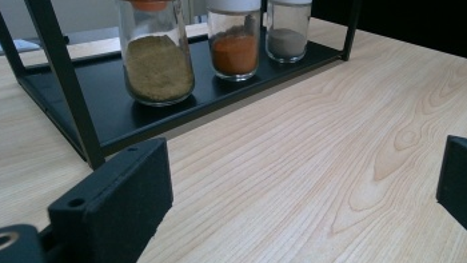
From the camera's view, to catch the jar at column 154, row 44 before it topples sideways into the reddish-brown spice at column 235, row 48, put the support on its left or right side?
right
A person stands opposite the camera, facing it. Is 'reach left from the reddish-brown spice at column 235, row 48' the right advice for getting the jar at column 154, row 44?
no
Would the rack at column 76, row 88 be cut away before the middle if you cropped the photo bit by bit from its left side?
yes
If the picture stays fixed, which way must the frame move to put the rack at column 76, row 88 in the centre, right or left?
left
